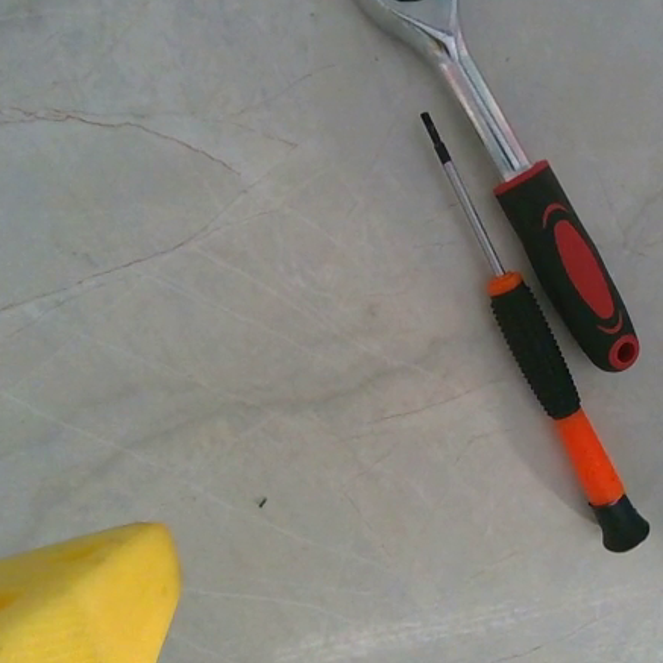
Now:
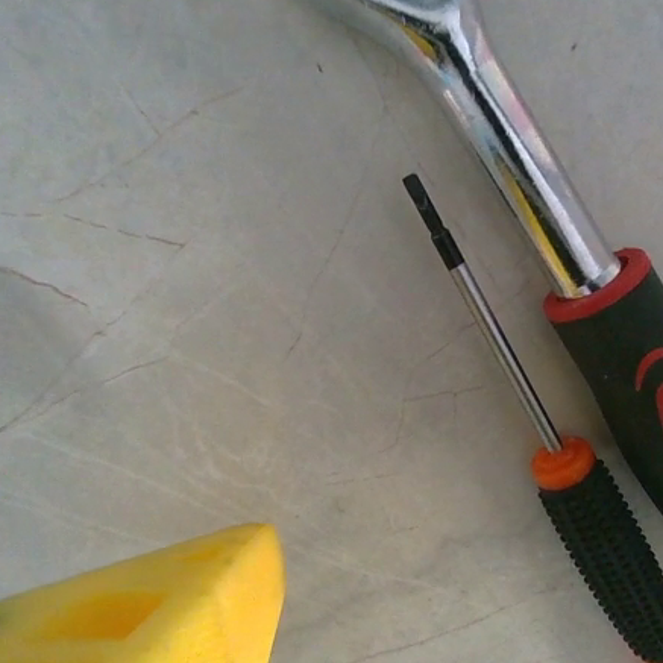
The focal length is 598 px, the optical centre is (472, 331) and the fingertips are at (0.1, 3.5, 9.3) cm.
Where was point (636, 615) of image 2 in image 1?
[549, 380]
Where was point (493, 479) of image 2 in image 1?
[463, 300]
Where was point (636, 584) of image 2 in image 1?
[548, 361]
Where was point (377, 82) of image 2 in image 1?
[406, 69]
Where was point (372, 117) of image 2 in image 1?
[402, 86]
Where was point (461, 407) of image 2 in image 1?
[445, 253]
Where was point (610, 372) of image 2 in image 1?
[529, 219]
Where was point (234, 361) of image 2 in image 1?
[318, 215]
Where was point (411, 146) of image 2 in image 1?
[423, 103]
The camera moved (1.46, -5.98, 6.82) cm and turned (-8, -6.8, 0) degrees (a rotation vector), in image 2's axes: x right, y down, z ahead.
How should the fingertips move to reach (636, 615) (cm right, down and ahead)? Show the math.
Match in image 1: (549, 380)
Lens distortion: small
Without the rotation = (549, 380) rotated by (8, 6.8, 0) degrees = (623, 296)
Shift in y = 296 - 615 = -319 px
Pixels from centre = 296 - 331 = -35 px
Depth = (focal length * move down - pixels from centre * move ahead) / shift = (598 * (-5.98) - (-35) * 6.82) / (-319) = (-3576.04 - (-238.7)) / (-319) = -3337.34 / (-319) = 10.5 cm
Right of the camera = (x - centre x) * depth / focal length = (636 - 472) * 10.5 / 598 = 2.9 cm
Down from the camera = (y - centre y) * depth / focal length = (615 - 331) * 10.5 / 598 = 5.0 cm
From the fingertips = (right, down, depth) - fingertips = (2.9, 5.0, 10.5) - (0.1, 3.5, 9.3) = (2.8, 1.5, 1.2) cm
Between the fingers? no
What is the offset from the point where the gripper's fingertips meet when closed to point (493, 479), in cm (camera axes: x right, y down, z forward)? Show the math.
Match in image 1: (463, 300)
Lens distortion: small
Without the rotation = (463, 300) rotated by (8, 6.8, 0) degrees = (535, 215)
Shift in y = 215 - 479 = -264 px
Pixels from centre = 215 - 331 = -116 px
Depth = (focal length * move down - pixels from centre * move ahead) / shift = (598 * (-5.98) - (-116) * 6.82) / (-264) = (-3576.04 - (-791.12)) / (-264) = -2784.92 / (-264) = 10.5 cm
Right of the camera = (x - centre x) * depth / focal length = (493 - 472) * 10.5 / 598 = 0.4 cm
Down from the camera = (y - centre y) * depth / focal length = (479 - 331) * 10.5 / 598 = 2.6 cm
From the fingertips = (right, down, depth) - fingertips = (0.4, 2.6, 10.5) - (0.1, 3.5, 9.3) = (0.3, -0.9, 1.2) cm
Between the fingers? no
